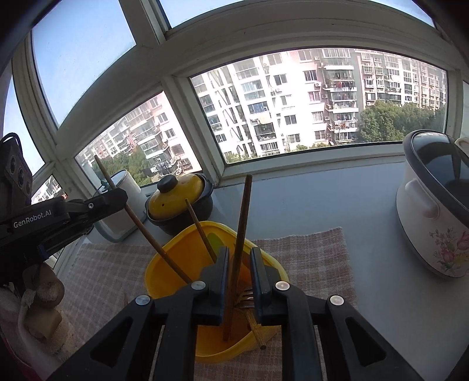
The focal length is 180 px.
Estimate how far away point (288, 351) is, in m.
0.04
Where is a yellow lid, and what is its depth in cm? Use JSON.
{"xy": [166, 202], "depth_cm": 36.3}
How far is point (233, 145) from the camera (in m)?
0.49
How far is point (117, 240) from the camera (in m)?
0.45
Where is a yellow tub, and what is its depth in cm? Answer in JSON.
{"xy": [186, 249], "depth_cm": 21.2}
